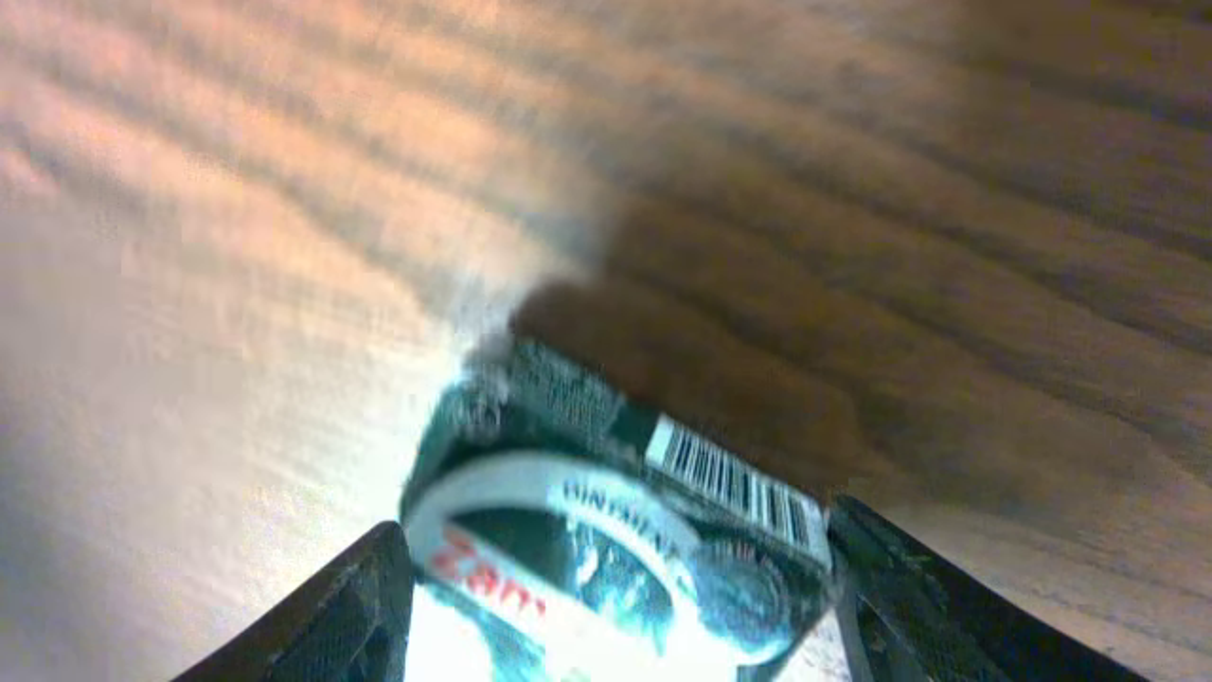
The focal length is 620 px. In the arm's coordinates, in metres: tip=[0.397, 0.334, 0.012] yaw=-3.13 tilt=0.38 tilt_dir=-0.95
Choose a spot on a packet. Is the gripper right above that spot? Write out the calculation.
Packet: pixel (606, 550)
Where the gripper would land: (599, 563)
Offset right in the image ≈ 0.004 m
Offset up in the image ≈ 0.008 m
Image right, in the arm's axes = (cos(yaw), sin(yaw)) = (cos(-3.13), sin(-3.13)) = (-1.000, -0.012)
Image up, in the arm's axes = (-sin(yaw), cos(yaw)) = (0.012, -1.000)
Move = offset right × image right + offset up × image up = 0.004 × (-1.000, -0.012) + 0.008 × (0.012, -1.000) = (-0.004, -0.008) m
Target = tip + move = (0.397, 0.334) + (-0.004, -0.008) = (0.393, 0.326) m
Length of the move = √((-0.004)² + (-0.008)²) = 0.009 m
Lined up (within 0.02 m)? 0.009 < 0.02, so yes
